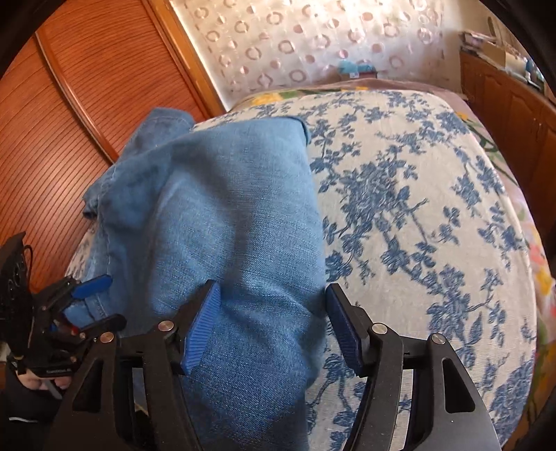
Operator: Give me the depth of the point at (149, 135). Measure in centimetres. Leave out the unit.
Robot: 36.5
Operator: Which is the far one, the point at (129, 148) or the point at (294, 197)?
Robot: point at (129, 148)
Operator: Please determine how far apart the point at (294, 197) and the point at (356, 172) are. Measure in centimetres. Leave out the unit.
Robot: 8.1
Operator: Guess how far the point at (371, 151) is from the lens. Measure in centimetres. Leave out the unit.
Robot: 18.9
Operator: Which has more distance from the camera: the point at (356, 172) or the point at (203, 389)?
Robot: point at (356, 172)
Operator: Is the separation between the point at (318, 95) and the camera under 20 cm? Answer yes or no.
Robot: no
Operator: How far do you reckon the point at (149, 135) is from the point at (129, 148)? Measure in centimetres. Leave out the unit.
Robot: 6.4
